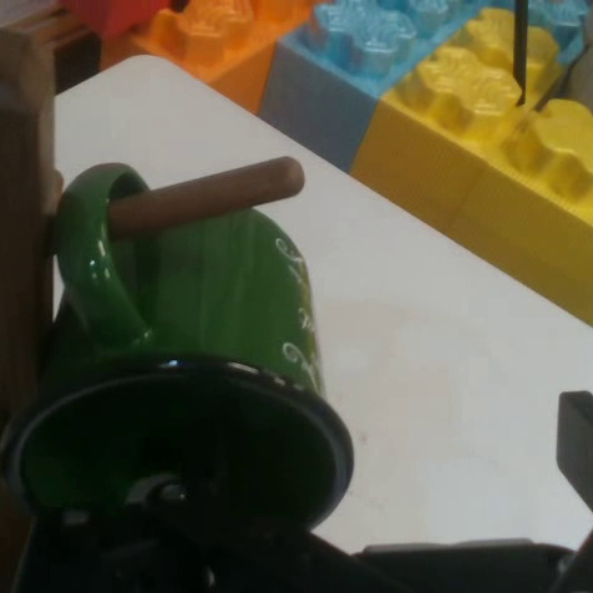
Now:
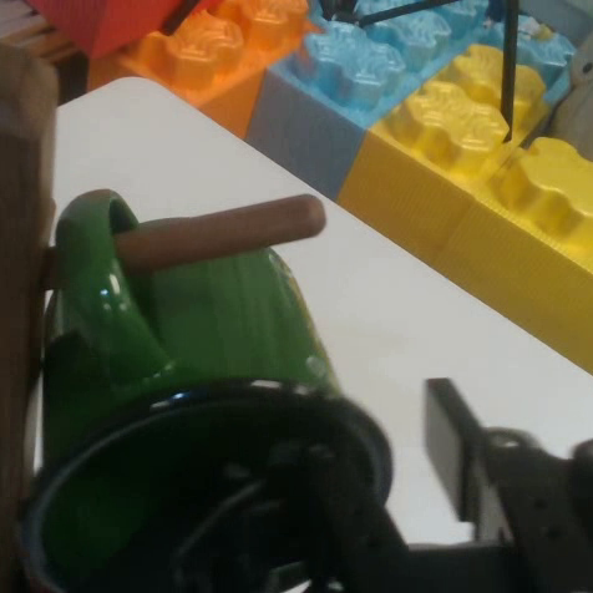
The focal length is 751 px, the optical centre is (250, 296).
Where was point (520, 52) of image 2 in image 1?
[532, 14]
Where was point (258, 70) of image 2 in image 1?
[268, 43]
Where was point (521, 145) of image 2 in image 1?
[535, 108]
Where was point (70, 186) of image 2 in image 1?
[84, 160]
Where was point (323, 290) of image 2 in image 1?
[334, 259]
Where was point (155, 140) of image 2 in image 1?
[166, 116]
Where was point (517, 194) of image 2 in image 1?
[531, 158]
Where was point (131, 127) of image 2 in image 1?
[142, 105]
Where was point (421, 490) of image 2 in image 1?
[433, 448]
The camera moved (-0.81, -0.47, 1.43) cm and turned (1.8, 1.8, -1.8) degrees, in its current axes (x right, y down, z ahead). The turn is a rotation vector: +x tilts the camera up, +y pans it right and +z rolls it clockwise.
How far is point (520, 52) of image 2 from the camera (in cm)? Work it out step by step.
In image 1: (532, 14)
Lens distortion: small
Without the rotation = (532, 14) rotated by (-1.8, -1.8, 1.8) degrees = (511, 52)
Parallax in x = 511 - 520 = -9 px, too small to triangulate
Depth ≈ 107.9 cm
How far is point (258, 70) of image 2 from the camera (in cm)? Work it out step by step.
In image 1: (268, 43)
Lens distortion: small
Without the rotation = (268, 43) rotated by (-1.8, -1.8, 1.8) degrees = (252, 69)
Parallax in x = 252 - 258 = -6 px, too small to triangulate
Depth ≈ 91.9 cm
